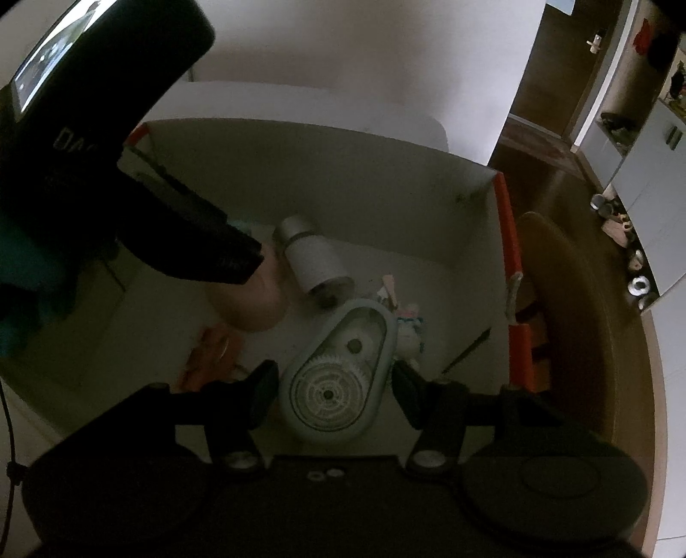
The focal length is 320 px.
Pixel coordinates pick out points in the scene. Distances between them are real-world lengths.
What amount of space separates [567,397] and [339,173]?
0.272m

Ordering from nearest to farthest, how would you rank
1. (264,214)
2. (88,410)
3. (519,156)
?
(88,410), (264,214), (519,156)

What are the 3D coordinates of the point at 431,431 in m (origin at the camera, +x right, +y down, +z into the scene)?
(0.023, 0.033, 0.069)

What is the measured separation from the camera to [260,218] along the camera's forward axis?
0.271 meters

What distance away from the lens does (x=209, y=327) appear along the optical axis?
0.215 m

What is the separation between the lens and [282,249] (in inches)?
9.27

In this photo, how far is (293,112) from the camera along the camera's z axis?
40.5 cm

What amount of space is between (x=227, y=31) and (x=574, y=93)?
2.626 meters

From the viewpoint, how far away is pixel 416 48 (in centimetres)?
81.4

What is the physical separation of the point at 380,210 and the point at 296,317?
0.335ft

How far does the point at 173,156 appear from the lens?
0.226 metres

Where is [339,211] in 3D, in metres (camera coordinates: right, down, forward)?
(0.003, -0.065, 0.248)

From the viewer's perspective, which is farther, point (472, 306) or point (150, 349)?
point (150, 349)

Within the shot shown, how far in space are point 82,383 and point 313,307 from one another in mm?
202

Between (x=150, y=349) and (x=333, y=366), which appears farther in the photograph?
(x=150, y=349)

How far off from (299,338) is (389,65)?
1083mm

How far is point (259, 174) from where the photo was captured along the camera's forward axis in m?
0.233

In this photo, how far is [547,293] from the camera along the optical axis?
0.929 ft

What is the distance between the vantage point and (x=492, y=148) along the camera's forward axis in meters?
1.046

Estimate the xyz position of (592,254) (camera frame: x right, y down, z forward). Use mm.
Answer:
(1472, -225, 1388)

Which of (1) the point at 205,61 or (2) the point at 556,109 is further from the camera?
(2) the point at 556,109

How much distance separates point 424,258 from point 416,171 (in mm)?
86

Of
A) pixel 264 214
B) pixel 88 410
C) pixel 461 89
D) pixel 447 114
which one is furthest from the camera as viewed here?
pixel 447 114
